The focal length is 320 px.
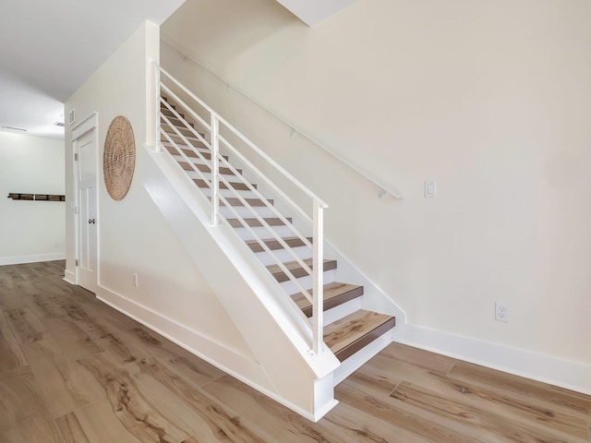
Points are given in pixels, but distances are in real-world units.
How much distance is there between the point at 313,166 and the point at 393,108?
0.85m

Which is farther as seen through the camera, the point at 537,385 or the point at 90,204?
the point at 90,204

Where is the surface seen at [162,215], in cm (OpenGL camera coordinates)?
(-103, 5, -244)

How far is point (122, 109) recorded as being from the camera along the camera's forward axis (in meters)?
2.96

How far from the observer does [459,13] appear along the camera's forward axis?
2.05 meters

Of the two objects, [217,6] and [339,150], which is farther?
[217,6]

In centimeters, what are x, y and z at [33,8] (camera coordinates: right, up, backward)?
(-201, 163, -241)

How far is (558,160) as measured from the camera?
178cm

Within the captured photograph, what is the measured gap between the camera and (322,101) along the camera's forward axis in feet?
9.21

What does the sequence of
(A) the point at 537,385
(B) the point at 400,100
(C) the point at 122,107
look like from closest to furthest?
(A) the point at 537,385 < (B) the point at 400,100 < (C) the point at 122,107

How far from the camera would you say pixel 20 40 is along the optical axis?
284 cm

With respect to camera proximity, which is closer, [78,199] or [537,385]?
[537,385]

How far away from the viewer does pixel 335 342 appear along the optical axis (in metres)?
1.90

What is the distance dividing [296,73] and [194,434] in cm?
289

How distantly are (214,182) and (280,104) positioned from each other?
1.52m

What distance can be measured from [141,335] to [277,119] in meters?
2.30

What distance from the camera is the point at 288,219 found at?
10.4ft

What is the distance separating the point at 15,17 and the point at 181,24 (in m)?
1.84

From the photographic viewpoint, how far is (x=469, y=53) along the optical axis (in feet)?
6.66

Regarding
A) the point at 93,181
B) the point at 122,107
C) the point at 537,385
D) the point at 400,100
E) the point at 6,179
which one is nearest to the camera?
the point at 537,385

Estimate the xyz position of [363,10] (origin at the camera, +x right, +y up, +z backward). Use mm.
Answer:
(538, 1672, -2496)

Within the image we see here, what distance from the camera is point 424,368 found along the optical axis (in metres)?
1.98

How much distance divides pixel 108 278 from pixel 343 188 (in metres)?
2.63
